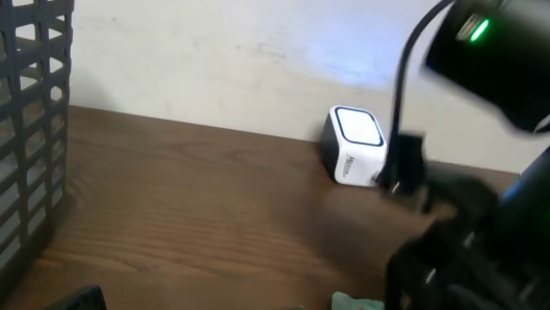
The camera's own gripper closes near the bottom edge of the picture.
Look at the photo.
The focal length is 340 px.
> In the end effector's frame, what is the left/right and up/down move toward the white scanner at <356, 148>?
The gripper should go 121 mm to the right and 97 mm down.
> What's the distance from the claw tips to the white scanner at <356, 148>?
About 425 mm straight-line.
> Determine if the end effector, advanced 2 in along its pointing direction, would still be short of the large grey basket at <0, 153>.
yes
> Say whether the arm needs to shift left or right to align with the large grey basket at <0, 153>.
Left, I think.
